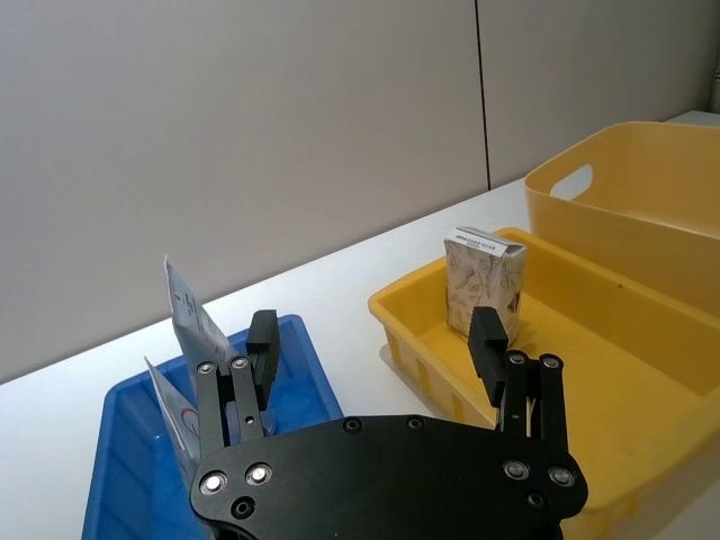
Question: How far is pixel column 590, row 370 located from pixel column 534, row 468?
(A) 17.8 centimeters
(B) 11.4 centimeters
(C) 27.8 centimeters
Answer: (C) 27.8 centimeters

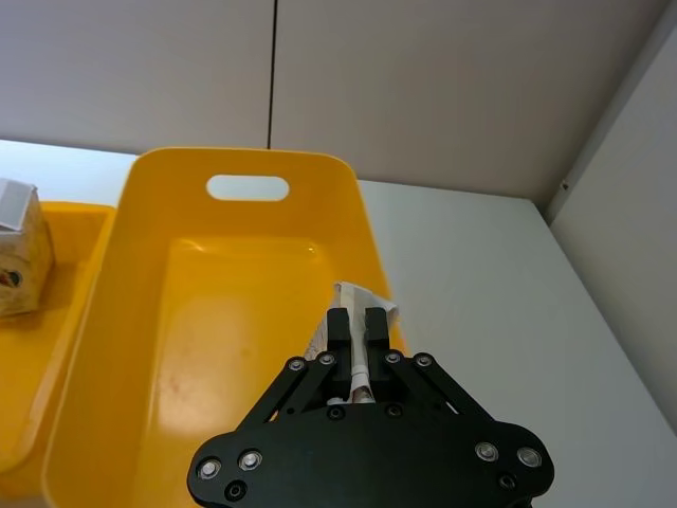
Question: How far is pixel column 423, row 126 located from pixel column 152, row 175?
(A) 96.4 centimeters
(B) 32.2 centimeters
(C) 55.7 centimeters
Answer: (B) 32.2 centimeters

